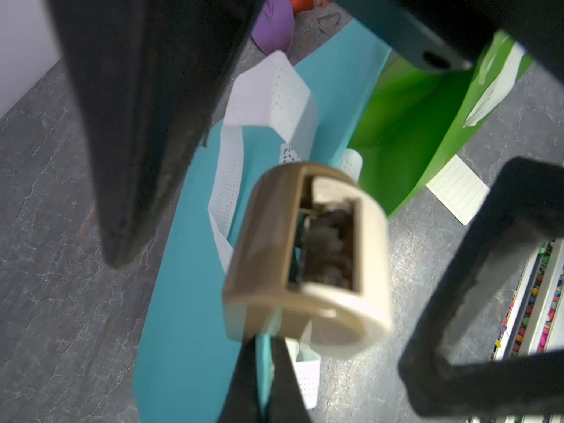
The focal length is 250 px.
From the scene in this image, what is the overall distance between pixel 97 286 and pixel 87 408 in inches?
4.84

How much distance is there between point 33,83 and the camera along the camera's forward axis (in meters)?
0.318

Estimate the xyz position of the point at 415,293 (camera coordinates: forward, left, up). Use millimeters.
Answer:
(343, -169, -99)

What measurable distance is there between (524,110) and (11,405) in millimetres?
784

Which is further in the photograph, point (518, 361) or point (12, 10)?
point (12, 10)

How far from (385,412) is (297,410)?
325 millimetres

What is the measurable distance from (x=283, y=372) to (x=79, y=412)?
0.338 meters

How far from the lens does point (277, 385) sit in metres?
0.069

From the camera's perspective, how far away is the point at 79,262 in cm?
28.7

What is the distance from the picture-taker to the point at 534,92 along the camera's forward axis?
0.437 metres

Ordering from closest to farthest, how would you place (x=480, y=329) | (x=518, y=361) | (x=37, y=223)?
(x=518, y=361) → (x=37, y=223) → (x=480, y=329)

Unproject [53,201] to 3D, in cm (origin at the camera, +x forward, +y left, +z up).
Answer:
(29.4, 29.8, 1.2)

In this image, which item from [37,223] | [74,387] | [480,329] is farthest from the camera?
[480,329]

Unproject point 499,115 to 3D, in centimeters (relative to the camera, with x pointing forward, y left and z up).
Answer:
(41.8, -33.3, 14.1)

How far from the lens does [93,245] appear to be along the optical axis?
0.292m

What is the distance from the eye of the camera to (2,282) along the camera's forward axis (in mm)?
269

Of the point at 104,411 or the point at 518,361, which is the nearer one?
the point at 518,361

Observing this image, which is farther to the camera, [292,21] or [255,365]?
[292,21]

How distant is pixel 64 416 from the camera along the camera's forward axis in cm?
25.7

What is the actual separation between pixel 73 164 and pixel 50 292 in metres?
0.155

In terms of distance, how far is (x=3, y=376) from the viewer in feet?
0.832

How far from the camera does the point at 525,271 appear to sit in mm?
380

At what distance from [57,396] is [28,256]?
157 mm
